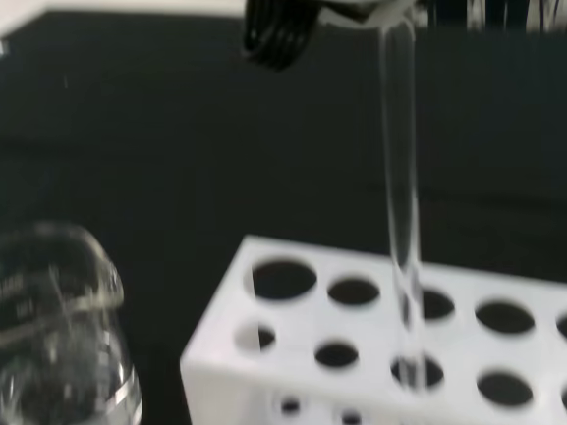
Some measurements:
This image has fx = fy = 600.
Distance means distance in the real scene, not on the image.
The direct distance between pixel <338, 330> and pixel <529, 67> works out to 19.0in.
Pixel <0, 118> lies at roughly 22.6in from the camera.
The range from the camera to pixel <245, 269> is 10.0in.
